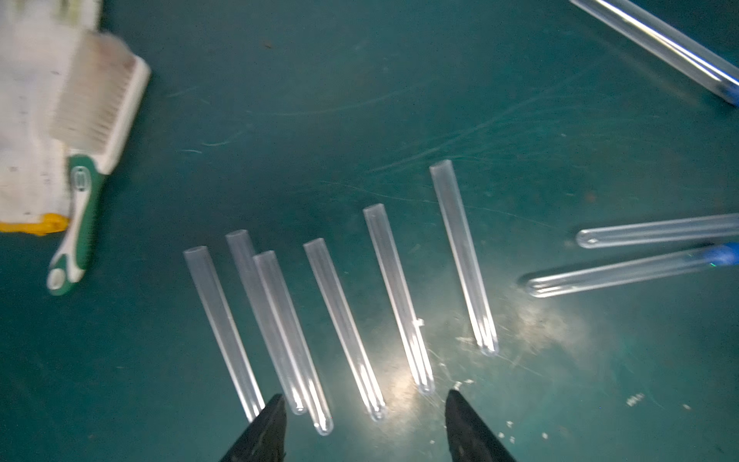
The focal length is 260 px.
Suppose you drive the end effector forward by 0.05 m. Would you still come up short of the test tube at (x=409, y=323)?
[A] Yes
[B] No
A
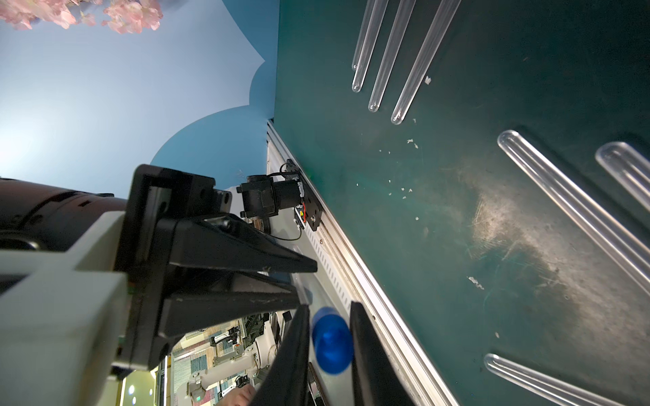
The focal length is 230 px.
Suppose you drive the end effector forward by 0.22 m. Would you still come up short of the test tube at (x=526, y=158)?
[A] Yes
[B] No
B
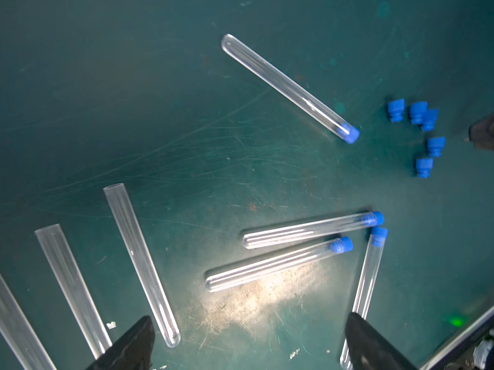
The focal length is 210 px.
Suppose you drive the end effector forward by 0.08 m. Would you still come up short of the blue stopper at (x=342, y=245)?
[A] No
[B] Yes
B
